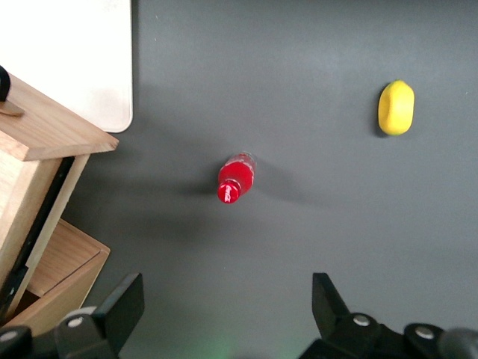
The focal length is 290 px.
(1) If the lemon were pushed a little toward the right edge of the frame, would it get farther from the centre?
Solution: yes
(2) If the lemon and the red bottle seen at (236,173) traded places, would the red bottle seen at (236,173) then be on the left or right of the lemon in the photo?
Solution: right
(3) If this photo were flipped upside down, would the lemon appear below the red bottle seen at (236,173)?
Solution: yes
